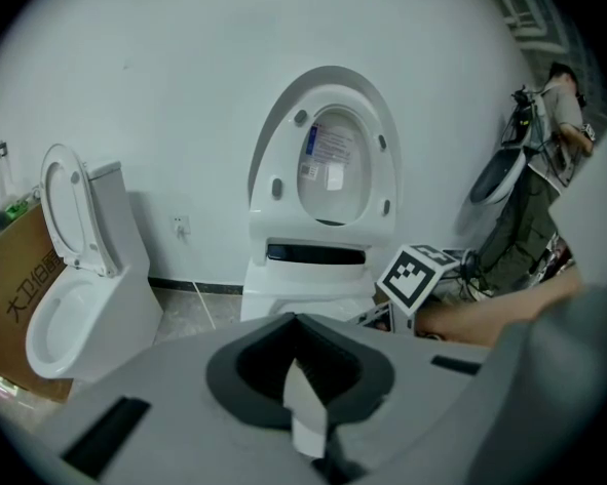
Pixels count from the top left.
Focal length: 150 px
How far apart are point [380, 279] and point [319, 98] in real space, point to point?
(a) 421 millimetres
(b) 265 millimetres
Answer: (a) 421 millimetres
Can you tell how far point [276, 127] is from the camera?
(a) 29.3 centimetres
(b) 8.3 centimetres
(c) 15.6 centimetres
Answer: (a) 29.3 centimetres
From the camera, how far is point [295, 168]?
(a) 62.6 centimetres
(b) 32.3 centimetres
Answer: (b) 32.3 centimetres
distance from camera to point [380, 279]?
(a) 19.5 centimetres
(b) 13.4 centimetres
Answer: (a) 19.5 centimetres
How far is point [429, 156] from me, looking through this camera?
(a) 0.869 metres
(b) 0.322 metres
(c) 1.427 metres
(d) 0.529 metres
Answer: (d) 0.529 metres
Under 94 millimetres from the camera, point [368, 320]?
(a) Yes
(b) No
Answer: (b) No
